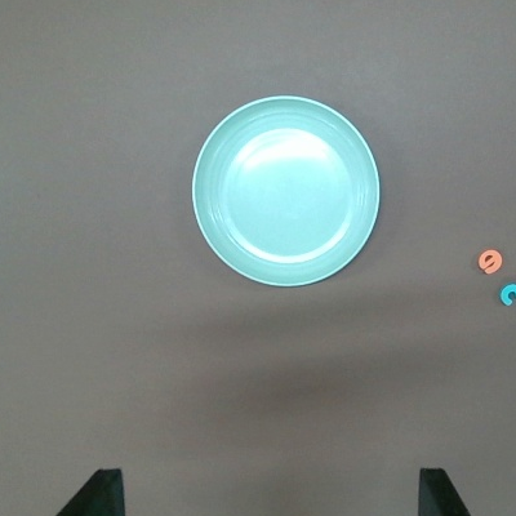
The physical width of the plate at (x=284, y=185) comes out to 196 millimeters.
